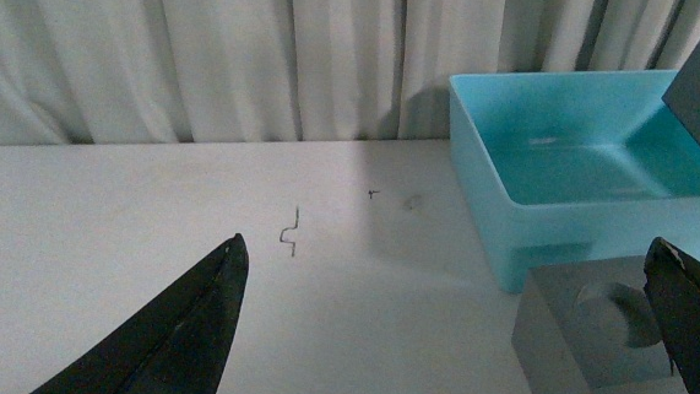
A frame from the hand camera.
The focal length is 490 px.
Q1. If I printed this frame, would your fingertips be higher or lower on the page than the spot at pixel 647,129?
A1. lower

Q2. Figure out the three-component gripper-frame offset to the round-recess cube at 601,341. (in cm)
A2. 11.3 to the right / 17.4 down / 10.9 forward

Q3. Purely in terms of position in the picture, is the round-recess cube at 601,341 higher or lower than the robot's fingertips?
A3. lower

